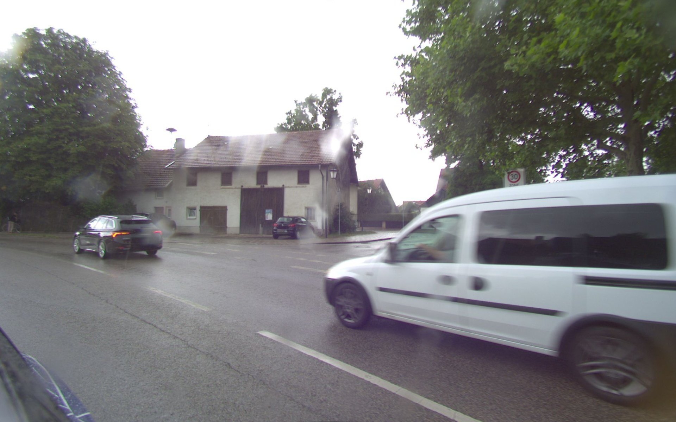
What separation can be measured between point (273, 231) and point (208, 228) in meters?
9.12

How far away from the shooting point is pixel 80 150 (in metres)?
23.2

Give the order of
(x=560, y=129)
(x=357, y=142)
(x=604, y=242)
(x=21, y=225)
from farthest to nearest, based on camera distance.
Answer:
(x=357, y=142) → (x=21, y=225) → (x=560, y=129) → (x=604, y=242)

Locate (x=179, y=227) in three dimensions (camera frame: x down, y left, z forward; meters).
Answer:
(1.44, 12.61, 28.87)

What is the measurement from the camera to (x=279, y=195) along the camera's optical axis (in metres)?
26.9

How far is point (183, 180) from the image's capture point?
2896 centimetres

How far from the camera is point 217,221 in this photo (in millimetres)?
28125

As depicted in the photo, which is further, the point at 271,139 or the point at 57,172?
the point at 271,139

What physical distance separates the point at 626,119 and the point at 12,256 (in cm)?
2209

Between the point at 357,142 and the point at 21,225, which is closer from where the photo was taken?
the point at 21,225

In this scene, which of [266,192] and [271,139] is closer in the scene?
[266,192]

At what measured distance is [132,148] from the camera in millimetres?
27732

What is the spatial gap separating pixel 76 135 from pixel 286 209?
50.1ft

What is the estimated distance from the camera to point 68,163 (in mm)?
23784

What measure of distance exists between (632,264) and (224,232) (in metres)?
27.6

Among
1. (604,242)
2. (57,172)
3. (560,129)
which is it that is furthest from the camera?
(57,172)

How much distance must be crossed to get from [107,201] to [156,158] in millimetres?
9939

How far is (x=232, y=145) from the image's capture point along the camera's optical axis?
31914 millimetres

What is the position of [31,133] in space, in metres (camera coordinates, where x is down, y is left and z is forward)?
(-5.30, 21.46, 24.98)

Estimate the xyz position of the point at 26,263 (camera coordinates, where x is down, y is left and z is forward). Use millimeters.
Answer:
(1680, 9834, 11283)

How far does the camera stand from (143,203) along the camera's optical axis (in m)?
29.8

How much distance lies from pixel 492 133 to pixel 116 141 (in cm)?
2460

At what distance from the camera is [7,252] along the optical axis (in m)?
14.9
